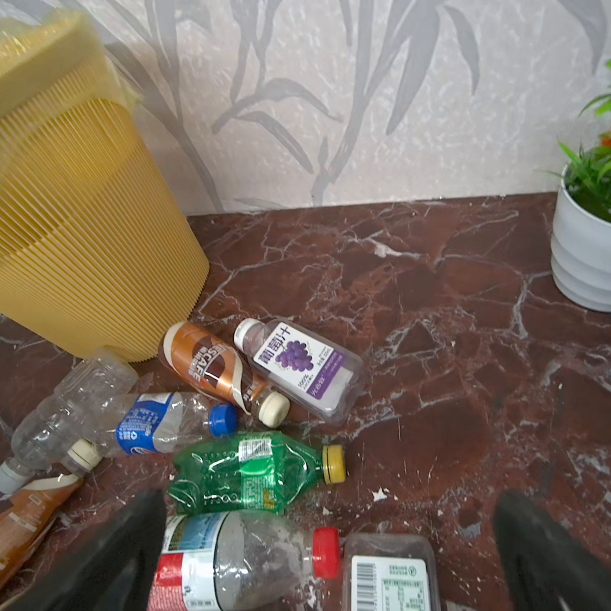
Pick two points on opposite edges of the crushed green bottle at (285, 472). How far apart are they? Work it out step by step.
Real size ≈ 14.9 cm
Opposite edges: (177, 474), (344, 471)
Apparent size = √((344 − 177)² + (474 − 471)²) = 167 px
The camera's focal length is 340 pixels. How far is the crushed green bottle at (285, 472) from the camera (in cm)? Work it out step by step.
Distance from the camera = focal length × real size ÷ apparent size = 340 × 14.9 ÷ 167 = 30.3 cm
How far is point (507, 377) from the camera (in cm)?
34.2
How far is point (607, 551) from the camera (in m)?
0.252
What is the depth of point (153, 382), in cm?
44.5
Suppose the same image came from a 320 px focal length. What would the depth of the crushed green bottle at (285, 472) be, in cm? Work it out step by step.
Distance from the camera = focal length × real size ÷ apparent size = 320 × 14.9 ÷ 167 = 28.6 cm
